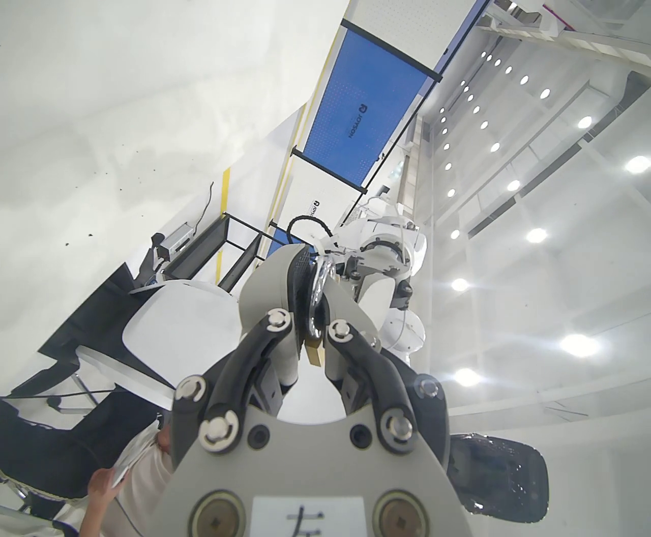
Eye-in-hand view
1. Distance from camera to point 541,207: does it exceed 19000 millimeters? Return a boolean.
False
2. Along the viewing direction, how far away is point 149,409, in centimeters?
About 103.1 centimeters.
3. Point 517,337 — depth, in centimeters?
About 722.7 centimeters.
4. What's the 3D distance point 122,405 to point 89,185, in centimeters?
About 118.8 centimeters.
